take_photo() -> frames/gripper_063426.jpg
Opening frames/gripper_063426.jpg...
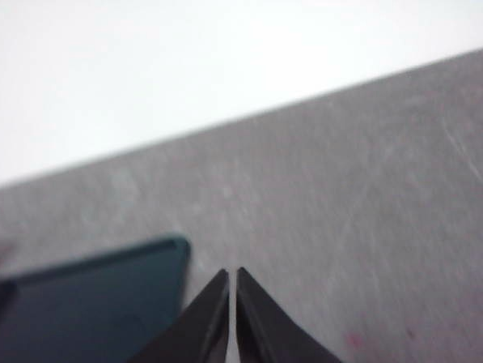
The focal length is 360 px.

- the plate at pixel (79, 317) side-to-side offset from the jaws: 144 mm left
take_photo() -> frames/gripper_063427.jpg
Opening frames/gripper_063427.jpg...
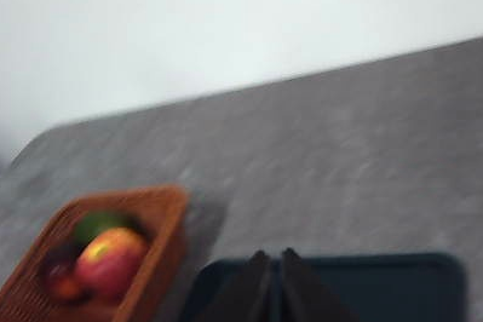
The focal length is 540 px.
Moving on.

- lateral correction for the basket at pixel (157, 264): 113 mm left
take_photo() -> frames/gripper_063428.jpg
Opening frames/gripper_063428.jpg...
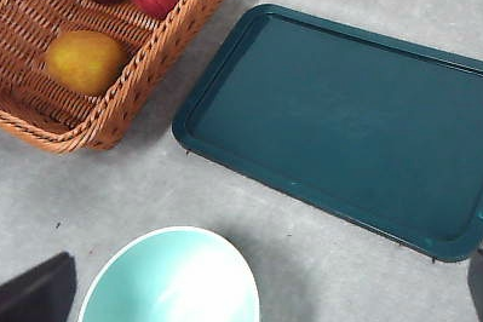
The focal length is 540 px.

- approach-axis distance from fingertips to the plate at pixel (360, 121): 309 mm
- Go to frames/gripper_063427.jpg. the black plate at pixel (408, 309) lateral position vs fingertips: 112 mm right
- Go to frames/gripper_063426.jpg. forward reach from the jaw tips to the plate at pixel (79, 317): 179 mm
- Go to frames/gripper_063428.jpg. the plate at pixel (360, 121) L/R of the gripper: right
